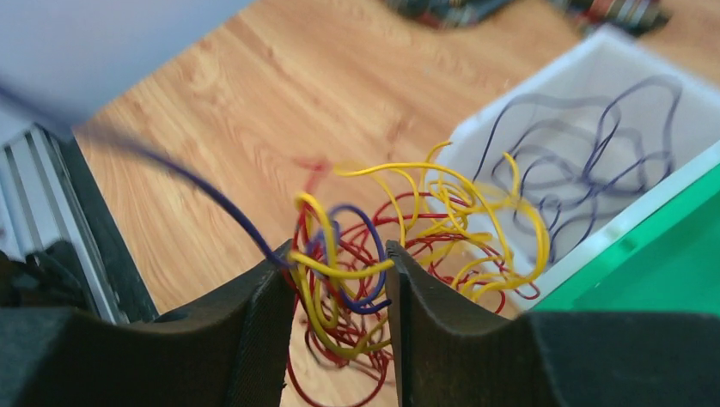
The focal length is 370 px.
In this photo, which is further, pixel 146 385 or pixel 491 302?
pixel 491 302

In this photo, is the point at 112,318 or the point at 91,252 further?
the point at 91,252

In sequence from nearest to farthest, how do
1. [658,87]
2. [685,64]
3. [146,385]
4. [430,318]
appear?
[146,385] < [430,318] < [658,87] < [685,64]

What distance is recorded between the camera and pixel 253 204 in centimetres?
36.5

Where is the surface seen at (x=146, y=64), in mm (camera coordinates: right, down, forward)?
(-302, -196, 514)

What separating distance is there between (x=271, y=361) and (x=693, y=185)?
0.823ft

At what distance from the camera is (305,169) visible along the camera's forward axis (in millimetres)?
371

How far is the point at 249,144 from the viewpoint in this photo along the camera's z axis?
1.313 feet

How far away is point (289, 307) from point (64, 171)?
488 millimetres

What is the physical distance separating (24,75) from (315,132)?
0.379 meters

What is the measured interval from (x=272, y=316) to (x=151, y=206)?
35.6 cm

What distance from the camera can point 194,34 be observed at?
1.707ft

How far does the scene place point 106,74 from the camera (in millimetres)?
495

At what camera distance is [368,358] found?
0.922ft

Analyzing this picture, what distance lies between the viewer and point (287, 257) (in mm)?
122

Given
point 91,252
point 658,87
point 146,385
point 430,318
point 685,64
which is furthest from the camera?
point 91,252

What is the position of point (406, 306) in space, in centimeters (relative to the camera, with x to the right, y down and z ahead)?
(1.1, 2.4, 8.8)

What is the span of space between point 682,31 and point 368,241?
364 millimetres

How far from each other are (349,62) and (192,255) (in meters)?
0.270

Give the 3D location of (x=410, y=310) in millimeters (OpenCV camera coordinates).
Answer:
(12, 25, 86)

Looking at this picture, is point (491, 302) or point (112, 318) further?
point (112, 318)

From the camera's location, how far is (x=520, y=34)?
39.2 cm

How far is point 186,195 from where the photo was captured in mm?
388
